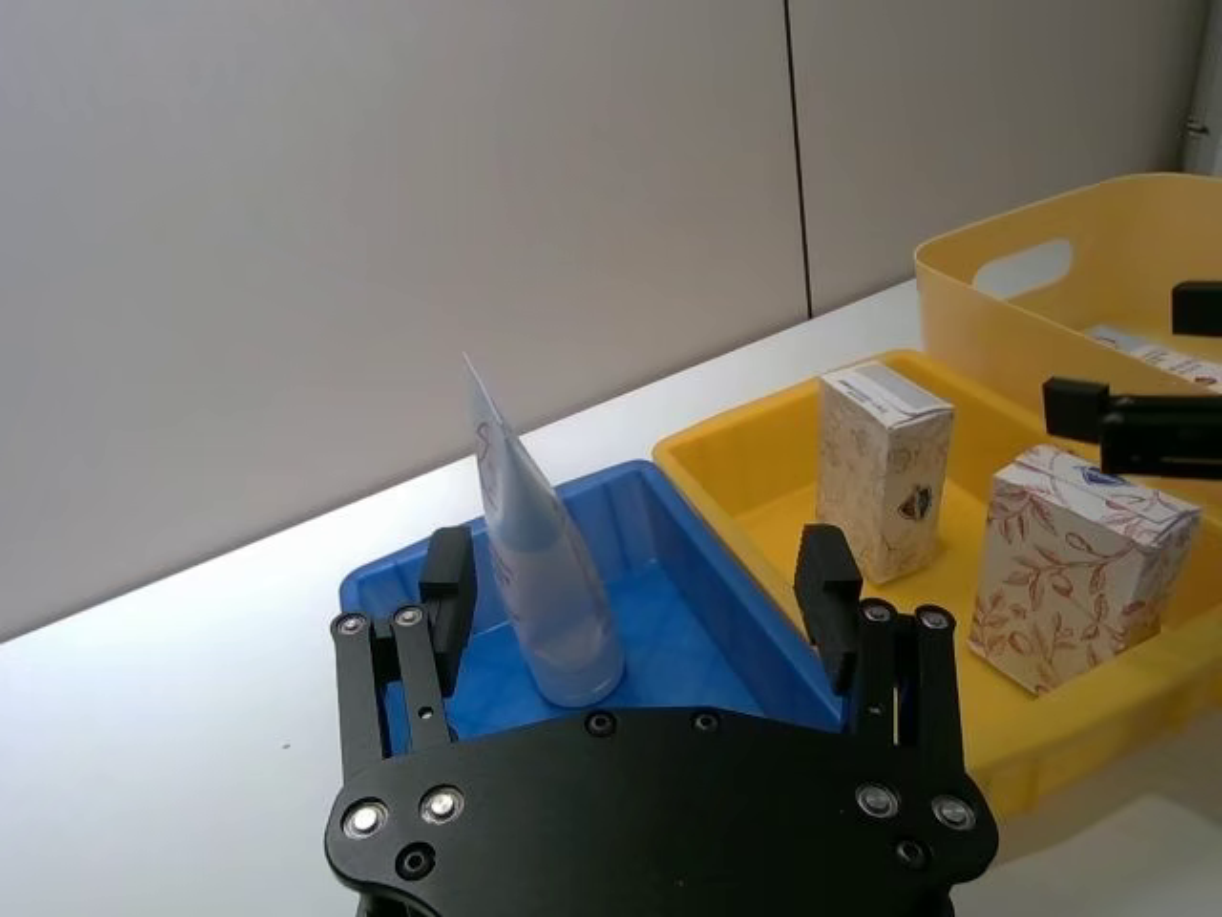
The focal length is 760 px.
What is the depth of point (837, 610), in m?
0.156
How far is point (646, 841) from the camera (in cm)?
10.2
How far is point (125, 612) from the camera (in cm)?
47.9
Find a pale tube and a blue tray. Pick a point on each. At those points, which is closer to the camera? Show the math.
Pale tube: at (531, 553), depth ~ 30.3 cm
Blue tray: at (697, 564), depth ~ 35.7 cm
Compare the depths: 30.3 < 35.7
Answer: pale tube
